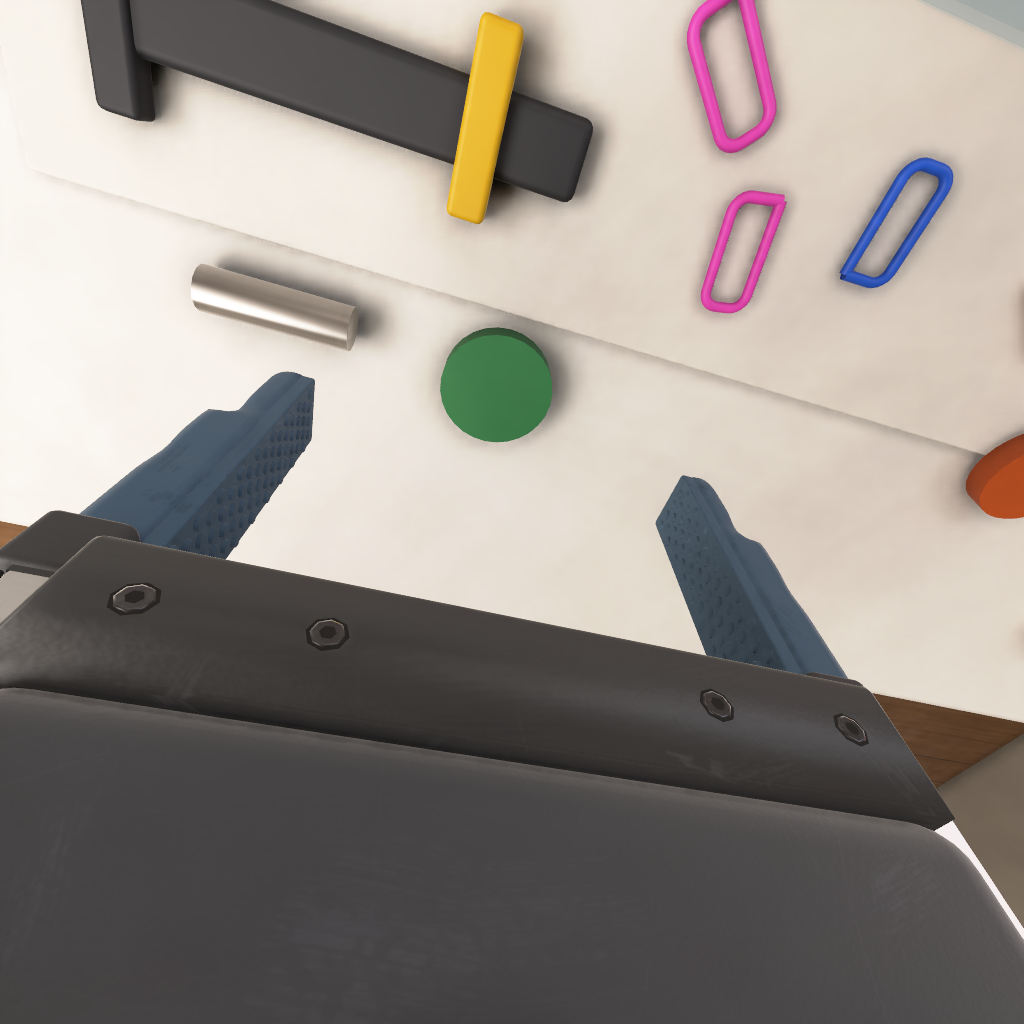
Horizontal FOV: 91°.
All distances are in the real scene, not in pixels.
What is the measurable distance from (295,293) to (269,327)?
0.015m

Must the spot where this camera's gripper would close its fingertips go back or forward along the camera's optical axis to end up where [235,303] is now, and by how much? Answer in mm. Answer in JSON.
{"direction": "forward", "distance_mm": 19}

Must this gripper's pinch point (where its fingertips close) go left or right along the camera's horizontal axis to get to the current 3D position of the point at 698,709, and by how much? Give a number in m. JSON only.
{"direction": "right", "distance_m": 0.027}

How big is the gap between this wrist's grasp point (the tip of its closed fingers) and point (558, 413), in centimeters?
6.8

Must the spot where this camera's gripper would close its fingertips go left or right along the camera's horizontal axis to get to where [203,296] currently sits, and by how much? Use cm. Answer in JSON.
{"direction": "left", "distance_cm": 10.2}

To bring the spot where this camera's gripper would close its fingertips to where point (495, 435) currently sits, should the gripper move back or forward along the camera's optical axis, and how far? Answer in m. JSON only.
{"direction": "forward", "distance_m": 0.054}

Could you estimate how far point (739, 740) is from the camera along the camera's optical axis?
0.062 meters

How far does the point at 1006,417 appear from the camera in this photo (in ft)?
0.684

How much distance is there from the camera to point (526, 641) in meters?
0.065

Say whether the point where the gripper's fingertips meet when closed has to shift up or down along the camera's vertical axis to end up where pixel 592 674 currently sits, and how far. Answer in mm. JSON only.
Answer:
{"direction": "down", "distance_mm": 38}

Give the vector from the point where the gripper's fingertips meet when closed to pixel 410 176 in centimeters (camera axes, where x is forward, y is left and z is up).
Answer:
(0.8, 2.9, 9.1)

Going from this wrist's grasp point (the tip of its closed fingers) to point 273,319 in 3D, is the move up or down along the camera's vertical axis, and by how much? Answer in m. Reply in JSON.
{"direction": "up", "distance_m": 0.050}

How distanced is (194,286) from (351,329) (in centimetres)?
5.1

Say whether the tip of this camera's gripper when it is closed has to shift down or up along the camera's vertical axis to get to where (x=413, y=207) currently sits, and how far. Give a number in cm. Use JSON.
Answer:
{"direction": "up", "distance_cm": 8.4}

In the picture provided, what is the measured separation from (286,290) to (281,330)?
0.014 metres

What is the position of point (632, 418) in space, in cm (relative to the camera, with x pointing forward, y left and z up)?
(21.2, -5.1, 4.0)

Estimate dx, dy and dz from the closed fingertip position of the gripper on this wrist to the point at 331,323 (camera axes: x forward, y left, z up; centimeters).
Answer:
(2.3, 6.0, 5.0)

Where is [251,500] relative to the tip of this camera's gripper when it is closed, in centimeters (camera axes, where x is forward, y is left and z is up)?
(-4.3, 5.4, -1.4)

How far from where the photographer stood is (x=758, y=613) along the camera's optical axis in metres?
0.107

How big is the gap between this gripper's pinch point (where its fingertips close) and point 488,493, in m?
0.084
